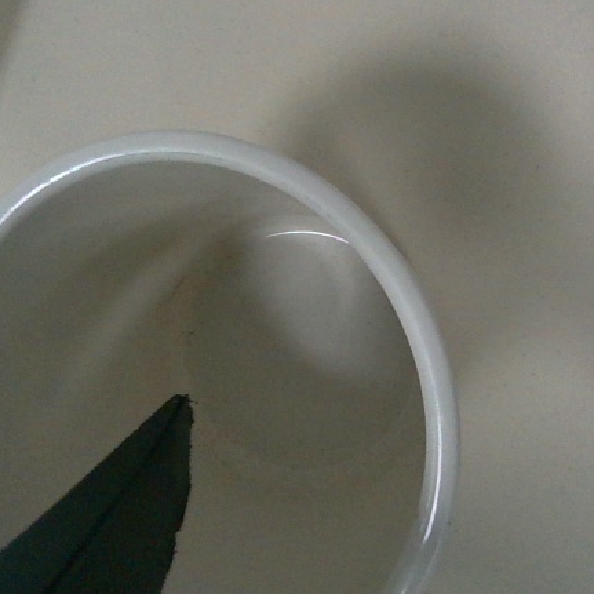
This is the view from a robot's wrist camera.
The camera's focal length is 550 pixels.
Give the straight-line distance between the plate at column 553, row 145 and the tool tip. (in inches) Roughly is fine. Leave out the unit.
4
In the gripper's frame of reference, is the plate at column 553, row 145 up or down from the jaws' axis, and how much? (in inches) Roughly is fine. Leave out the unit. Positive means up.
1
